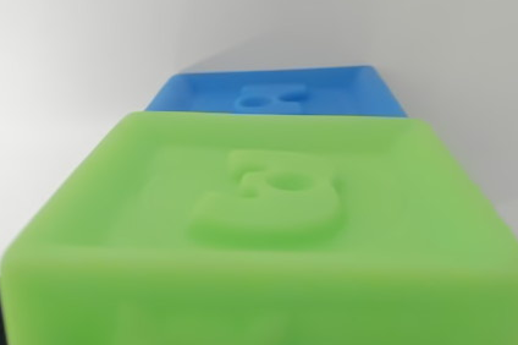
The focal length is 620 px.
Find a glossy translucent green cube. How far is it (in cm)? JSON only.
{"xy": [231, 268], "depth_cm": 6.6}
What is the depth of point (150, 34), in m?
0.157
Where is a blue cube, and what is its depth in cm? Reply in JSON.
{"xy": [315, 91], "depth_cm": 14.5}
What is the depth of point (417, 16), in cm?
15.6
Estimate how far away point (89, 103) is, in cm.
16.3
